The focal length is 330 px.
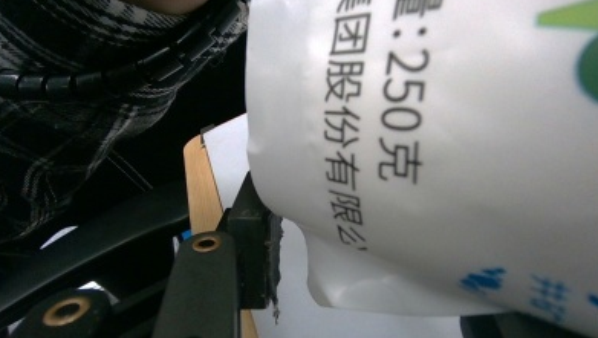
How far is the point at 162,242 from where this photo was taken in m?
0.383

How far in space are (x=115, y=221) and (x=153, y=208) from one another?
1.93 inches

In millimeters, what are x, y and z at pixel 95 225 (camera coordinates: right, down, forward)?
(-249, 69, 407)

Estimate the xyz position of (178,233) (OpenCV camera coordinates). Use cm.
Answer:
(-13.9, 7.4, 38.3)

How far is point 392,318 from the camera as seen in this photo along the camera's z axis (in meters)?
0.168

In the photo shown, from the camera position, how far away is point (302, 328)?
0.181m

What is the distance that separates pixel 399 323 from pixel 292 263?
0.078 meters

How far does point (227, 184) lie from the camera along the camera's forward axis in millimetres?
331

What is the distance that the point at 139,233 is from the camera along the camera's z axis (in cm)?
37.4

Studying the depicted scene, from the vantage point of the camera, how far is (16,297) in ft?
1.159

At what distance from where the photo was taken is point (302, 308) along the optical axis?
0.191m

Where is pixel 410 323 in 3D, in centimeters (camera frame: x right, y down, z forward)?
(5.6, 7.7, 16.3)

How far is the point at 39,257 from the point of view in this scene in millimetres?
391

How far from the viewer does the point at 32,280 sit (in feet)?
1.194
